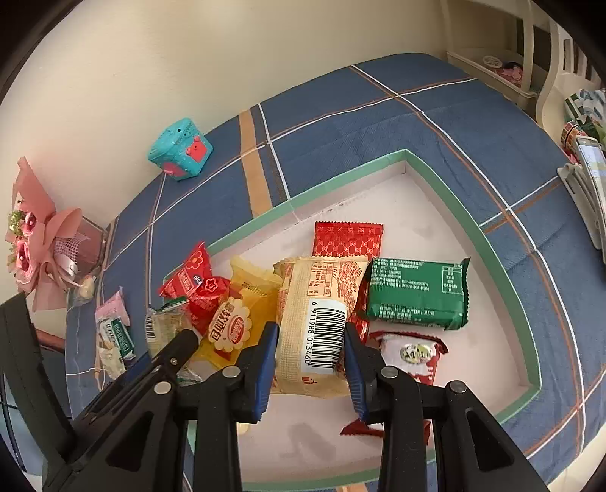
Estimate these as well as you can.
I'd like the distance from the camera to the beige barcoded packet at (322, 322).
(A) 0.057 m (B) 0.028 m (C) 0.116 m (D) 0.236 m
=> C
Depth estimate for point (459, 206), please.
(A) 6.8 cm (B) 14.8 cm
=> B
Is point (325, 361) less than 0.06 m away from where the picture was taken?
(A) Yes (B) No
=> B
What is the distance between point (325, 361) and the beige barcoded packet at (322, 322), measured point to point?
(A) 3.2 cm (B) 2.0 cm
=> B
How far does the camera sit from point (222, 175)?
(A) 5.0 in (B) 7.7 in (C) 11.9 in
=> C
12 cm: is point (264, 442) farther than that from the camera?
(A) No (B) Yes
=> B
